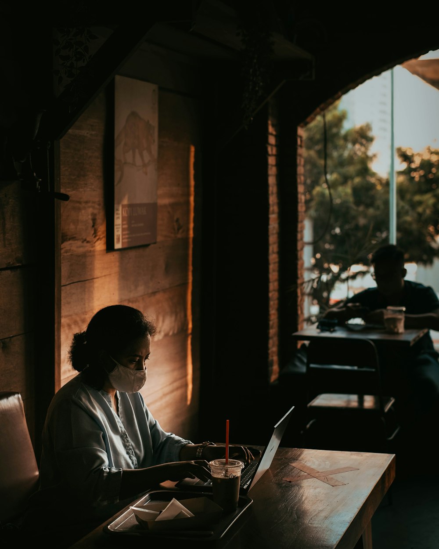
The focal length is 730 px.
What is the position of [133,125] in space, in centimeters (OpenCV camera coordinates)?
(-43, -74, 362)

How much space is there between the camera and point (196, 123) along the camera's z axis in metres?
4.49

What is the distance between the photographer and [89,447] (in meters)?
2.04

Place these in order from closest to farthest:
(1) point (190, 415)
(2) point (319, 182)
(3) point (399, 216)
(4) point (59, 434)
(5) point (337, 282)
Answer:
(4) point (59, 434)
(1) point (190, 415)
(5) point (337, 282)
(3) point (399, 216)
(2) point (319, 182)

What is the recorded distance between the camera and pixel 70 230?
3135mm

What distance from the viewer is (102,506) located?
82.2 inches

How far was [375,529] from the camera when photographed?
3.71 meters

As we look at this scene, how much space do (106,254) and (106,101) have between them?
72 cm

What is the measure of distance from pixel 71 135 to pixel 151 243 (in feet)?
3.03

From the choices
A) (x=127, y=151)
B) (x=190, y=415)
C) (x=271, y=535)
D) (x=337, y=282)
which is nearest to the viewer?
(x=271, y=535)

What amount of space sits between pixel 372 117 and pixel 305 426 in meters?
3.74

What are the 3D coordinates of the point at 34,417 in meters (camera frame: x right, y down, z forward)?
(-0.73, 0.57, 2.88)

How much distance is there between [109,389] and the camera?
233cm

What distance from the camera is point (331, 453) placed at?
2.39 m

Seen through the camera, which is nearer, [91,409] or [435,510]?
[91,409]

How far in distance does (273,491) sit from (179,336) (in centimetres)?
235

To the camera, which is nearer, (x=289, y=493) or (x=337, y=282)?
(x=289, y=493)

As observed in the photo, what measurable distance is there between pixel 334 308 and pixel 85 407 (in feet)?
9.05

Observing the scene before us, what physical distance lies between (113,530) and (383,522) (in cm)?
244

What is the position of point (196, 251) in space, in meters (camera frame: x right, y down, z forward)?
(-0.14, -0.14, 4.57)

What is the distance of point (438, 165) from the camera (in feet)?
23.2

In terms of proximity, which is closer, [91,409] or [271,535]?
[271,535]

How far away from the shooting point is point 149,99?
12.4 feet
